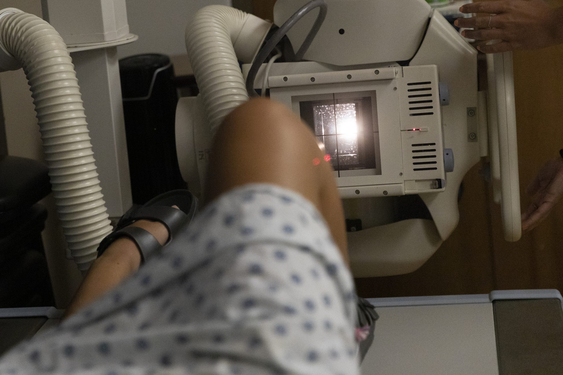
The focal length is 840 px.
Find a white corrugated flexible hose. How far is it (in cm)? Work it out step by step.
Position in the image: (223, 57)
Endpoints: (214, 133), (228, 7)
Apparent span = √((228 - 214)² + (133 - 7)²) = 127 px
True span ≈ 25.3 cm
Distance = focal length × true span / apparent span = 840 × 25.3 / 127 = 167.3 cm
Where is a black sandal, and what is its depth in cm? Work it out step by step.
Position in the image: (154, 214)
Endpoints: (98, 253), (195, 198)
Apparent span = √((195 - 98)² + (253 - 198)²) = 112 px
True span ≈ 21.2 cm
Distance = focal length × true span / apparent span = 840 × 21.2 / 112 = 159.0 cm
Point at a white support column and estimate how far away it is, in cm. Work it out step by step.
Position in the image: (106, 124)
Endpoints: (94, 50), (119, 215)
Apparent span = √((119 - 94)² + (215 - 50)²) = 167 px
True span ≈ 36.9 cm
Distance = focal length × true span / apparent span = 840 × 36.9 / 167 = 185.6 cm
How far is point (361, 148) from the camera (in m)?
1.643
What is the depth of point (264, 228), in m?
0.981
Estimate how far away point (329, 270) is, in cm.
99.9
